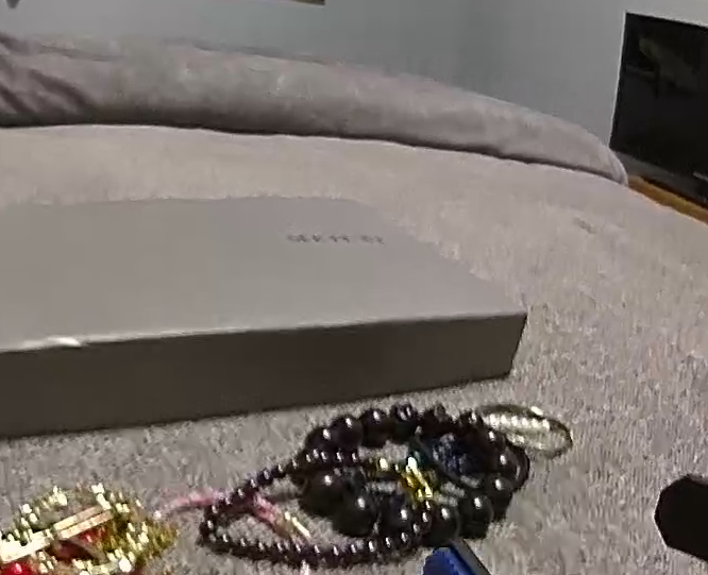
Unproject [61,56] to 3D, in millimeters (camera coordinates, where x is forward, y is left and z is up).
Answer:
(830, 393, 343)

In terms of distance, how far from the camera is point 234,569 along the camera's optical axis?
0.17 meters

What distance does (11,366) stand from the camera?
20.1cm

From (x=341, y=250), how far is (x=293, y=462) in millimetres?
160

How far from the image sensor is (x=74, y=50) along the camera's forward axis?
86.1 centimetres

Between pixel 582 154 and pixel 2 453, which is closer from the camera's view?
pixel 2 453

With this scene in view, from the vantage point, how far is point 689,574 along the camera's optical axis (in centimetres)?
20.7

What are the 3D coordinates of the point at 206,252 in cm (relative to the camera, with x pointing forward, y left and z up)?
(31.3, 7.1, 1.7)

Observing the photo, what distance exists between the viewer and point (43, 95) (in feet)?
2.54

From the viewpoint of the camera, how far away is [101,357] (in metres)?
0.22

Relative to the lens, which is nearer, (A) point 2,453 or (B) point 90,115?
(A) point 2,453

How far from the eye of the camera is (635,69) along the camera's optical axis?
70.82 inches

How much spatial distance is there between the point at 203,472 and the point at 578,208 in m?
0.71

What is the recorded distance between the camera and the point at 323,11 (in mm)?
2430

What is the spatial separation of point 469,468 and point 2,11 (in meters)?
2.23

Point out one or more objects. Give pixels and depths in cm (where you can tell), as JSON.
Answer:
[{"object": "closed grey box", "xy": [191, 310], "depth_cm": 25.2}, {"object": "dark bead bracelets", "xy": [383, 486]}]

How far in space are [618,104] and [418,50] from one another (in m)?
1.06

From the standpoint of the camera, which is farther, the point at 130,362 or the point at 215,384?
the point at 215,384
